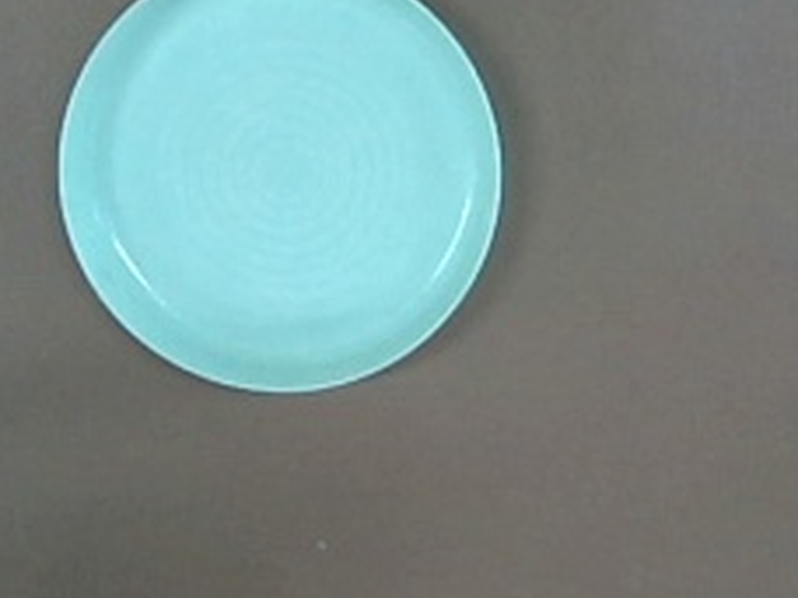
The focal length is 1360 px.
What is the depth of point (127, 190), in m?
0.579
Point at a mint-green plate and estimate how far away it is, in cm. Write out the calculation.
Position in the image: (278, 145)
Opposite edges: (61, 171), (498, 171)
Apparent size = 498 - 61 = 437 px
Real size: about 18.5 cm
Distance = focal length * real size / apparent size = 1360 * 18.5 / 437 = 57.6 cm
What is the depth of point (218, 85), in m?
0.575
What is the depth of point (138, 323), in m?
0.580
